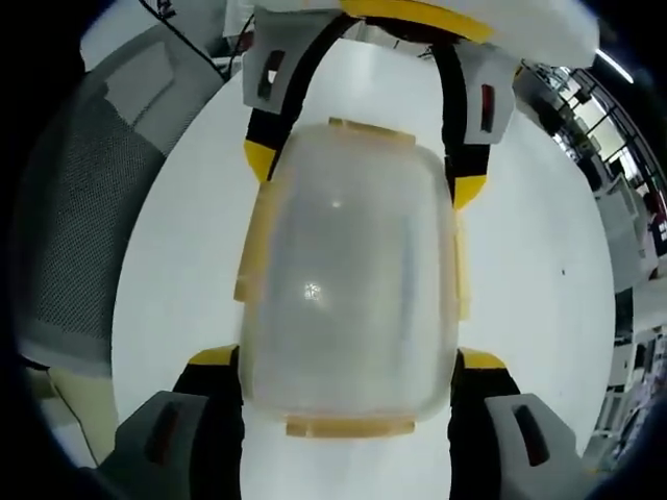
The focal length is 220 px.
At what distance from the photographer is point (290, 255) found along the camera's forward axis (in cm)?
16.7

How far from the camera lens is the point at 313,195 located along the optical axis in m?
0.173

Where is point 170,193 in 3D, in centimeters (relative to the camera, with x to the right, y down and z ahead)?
(-17.7, -6.2, 17.2)

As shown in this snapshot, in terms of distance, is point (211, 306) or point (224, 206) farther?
point (224, 206)

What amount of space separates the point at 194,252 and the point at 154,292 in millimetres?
57

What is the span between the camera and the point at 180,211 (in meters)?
0.168

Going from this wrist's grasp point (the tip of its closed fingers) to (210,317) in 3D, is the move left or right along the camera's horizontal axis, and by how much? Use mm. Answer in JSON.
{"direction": "left", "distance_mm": 115}

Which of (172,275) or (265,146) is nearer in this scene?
(265,146)

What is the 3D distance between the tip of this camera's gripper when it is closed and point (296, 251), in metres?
0.083

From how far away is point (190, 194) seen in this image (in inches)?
6.86

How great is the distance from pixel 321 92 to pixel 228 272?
0.257m

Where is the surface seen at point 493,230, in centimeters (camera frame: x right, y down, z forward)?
(17.5, -2.6, 21.1)

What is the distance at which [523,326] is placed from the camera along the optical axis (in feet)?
0.598

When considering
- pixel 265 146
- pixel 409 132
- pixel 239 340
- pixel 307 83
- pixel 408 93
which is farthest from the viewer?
pixel 408 93

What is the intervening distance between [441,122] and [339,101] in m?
0.151

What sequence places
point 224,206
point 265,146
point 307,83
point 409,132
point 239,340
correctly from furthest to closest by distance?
point 409,132 → point 224,206 → point 239,340 → point 265,146 → point 307,83

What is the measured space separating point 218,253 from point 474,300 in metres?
0.236

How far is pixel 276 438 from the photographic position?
0.124m

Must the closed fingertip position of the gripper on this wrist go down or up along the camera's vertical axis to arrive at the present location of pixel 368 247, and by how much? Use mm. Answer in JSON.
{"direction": "up", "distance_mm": 60}

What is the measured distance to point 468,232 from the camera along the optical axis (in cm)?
20.3

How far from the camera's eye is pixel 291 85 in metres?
0.075

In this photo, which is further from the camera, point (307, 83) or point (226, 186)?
point (226, 186)

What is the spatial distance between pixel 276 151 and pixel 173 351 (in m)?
0.176

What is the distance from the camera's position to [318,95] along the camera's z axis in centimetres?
23.9

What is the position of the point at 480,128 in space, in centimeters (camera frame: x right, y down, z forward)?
(6.4, -5.7, 7.4)

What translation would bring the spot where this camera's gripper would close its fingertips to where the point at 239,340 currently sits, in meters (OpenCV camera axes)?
(-0.091, 0.012, 0.021)
